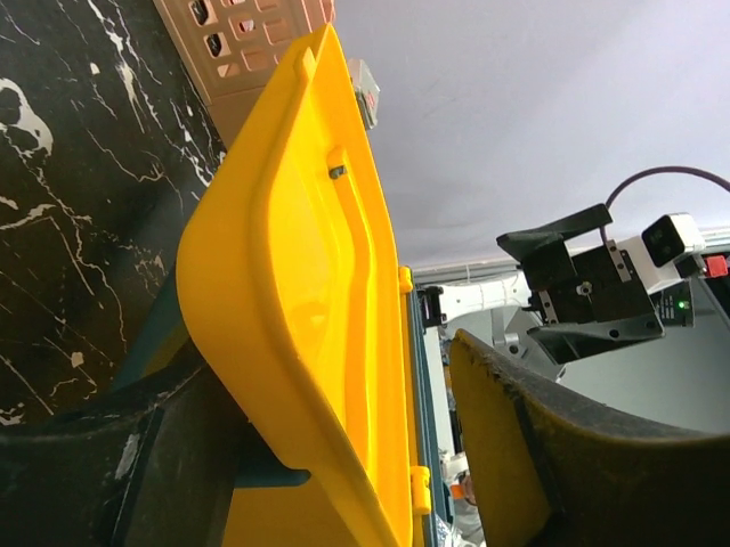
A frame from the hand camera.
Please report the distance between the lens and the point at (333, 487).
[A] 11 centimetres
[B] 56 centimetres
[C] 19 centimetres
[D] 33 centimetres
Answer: [A] 11 centimetres
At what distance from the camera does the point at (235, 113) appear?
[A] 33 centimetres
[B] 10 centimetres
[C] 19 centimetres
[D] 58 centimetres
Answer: [A] 33 centimetres
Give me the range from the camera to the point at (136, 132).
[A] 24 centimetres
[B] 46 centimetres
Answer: [A] 24 centimetres
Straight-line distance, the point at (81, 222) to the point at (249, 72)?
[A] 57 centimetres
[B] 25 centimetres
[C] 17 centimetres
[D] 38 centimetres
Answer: [C] 17 centimetres
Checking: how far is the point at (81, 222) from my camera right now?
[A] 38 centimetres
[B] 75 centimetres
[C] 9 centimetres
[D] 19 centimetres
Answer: [D] 19 centimetres
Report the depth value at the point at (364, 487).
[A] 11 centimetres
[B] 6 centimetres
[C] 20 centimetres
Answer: [A] 11 centimetres
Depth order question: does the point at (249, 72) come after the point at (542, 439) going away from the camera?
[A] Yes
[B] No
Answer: [A] Yes
